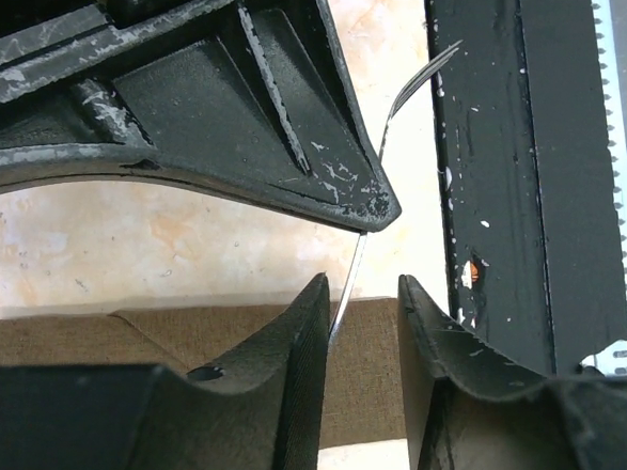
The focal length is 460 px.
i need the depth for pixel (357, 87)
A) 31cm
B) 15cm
A
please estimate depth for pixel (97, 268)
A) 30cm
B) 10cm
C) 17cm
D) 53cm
A
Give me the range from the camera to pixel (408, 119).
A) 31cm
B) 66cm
A
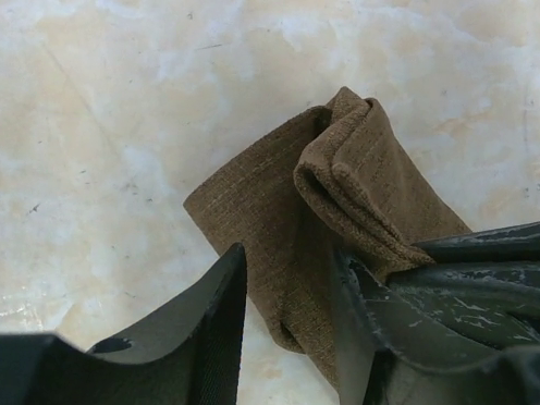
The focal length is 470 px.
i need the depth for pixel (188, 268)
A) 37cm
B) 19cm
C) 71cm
B
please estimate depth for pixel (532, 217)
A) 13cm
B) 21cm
B
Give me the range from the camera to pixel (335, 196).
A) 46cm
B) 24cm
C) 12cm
C
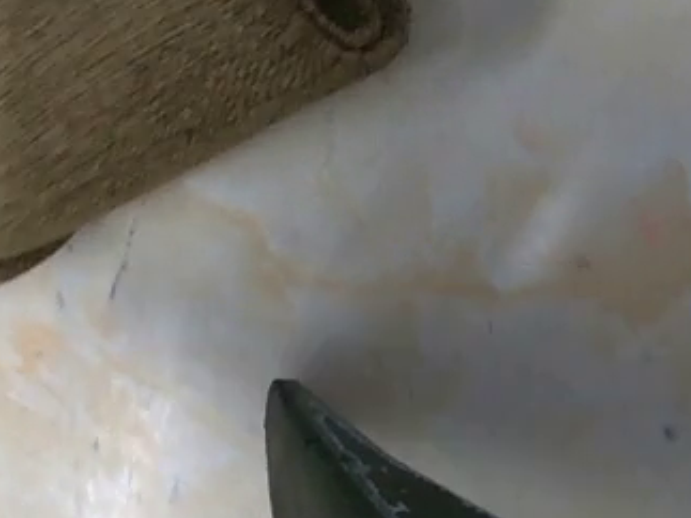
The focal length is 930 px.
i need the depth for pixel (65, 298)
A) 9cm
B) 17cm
B
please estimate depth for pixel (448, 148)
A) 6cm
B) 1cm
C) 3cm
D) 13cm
D
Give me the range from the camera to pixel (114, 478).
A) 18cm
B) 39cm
A
